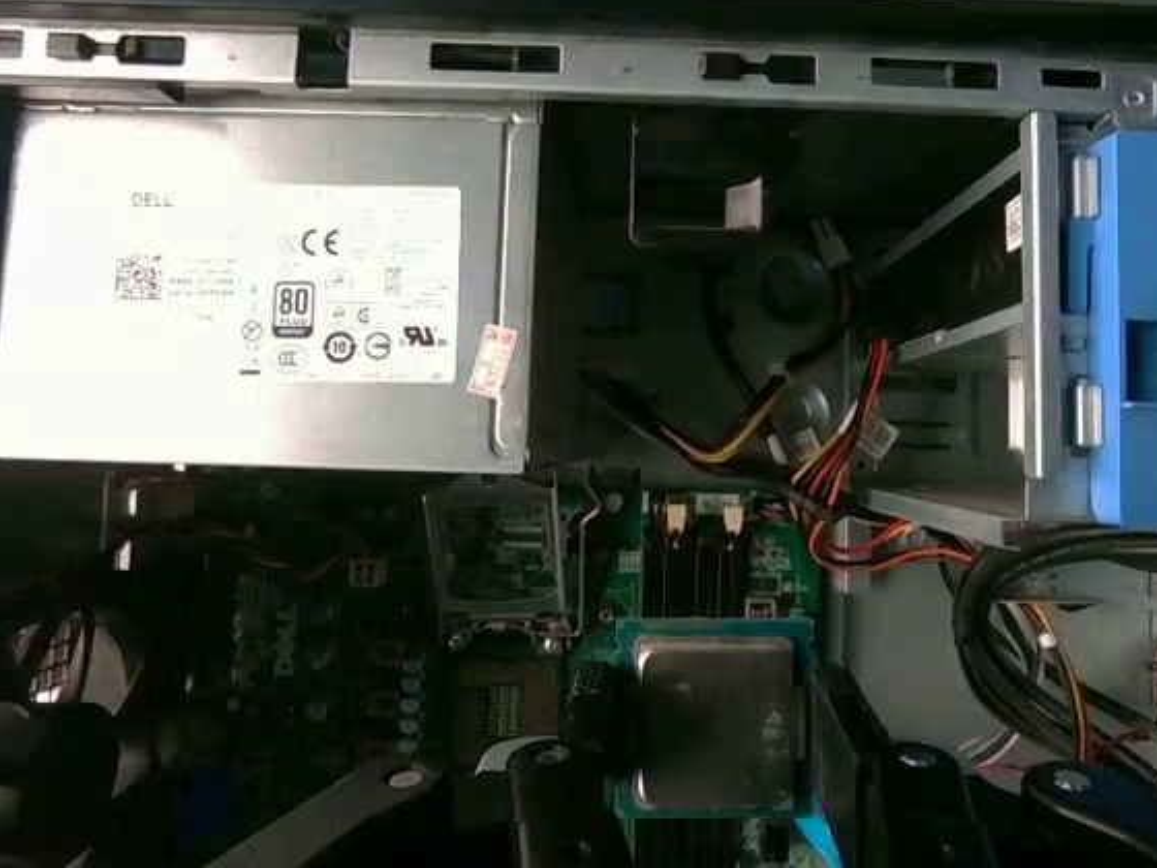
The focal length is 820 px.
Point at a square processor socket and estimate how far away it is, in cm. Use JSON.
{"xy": [720, 711], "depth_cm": 15.2}
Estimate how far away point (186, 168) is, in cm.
17.6
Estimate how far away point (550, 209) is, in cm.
20.1
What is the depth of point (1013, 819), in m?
0.108
